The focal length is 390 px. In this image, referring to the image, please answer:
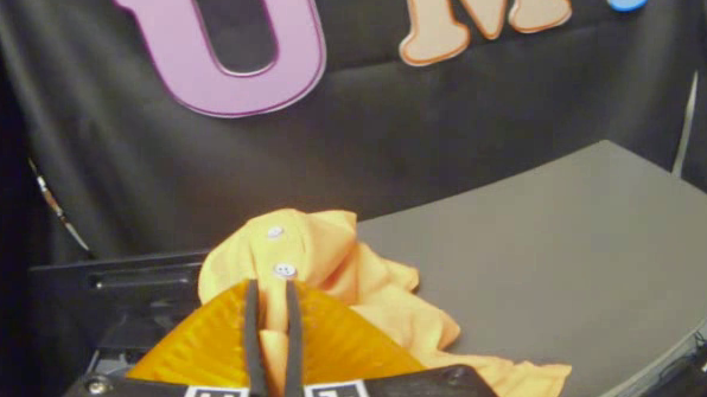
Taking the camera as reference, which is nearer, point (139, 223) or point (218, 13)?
point (218, 13)

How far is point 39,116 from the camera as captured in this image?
434 millimetres

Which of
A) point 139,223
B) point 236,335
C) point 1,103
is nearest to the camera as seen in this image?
point 236,335

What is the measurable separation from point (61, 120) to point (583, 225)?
0.708 metres

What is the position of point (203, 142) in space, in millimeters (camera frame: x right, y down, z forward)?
(-244, -100, 595)

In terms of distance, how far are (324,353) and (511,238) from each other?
28.7 cm

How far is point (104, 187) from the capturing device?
561mm

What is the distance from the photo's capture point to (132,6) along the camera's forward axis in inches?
17.07

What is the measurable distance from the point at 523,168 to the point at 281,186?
449 millimetres

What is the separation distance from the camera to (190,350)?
92mm

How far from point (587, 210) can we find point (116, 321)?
0.574m

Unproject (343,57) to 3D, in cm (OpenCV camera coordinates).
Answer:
(-1.0, -23.1, 52.6)

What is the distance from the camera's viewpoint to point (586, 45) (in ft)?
1.824

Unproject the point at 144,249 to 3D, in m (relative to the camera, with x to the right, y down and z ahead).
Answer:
(-0.378, 0.125, 0.646)

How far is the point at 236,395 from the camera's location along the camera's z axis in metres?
0.071

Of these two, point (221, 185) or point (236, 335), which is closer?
point (236, 335)

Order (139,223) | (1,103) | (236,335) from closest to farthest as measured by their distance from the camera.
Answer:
(236,335) → (1,103) → (139,223)

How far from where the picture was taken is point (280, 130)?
0.596 m

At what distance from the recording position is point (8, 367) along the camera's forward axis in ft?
1.118

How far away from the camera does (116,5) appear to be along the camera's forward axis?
1.409 feet

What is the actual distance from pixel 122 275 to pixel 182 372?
38.6 centimetres

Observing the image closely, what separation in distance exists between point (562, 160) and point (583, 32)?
1.058 feet

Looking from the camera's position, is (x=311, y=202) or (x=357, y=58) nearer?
(x=357, y=58)
